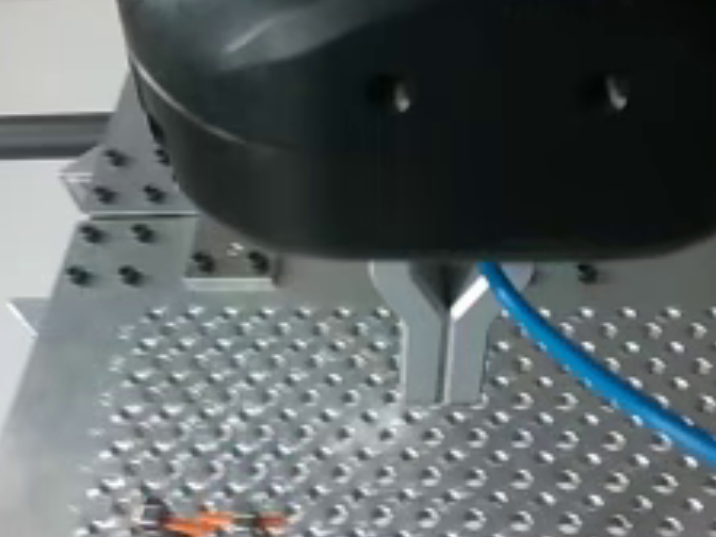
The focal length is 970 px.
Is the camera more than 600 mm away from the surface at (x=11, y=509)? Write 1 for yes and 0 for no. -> 0
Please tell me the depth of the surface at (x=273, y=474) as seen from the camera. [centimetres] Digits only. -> 43.7
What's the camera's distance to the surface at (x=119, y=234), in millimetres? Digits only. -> 550
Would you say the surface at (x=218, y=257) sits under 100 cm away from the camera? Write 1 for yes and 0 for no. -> 1
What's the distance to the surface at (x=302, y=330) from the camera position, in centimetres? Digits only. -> 48.7
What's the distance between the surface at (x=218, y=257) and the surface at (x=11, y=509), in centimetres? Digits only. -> 16.3
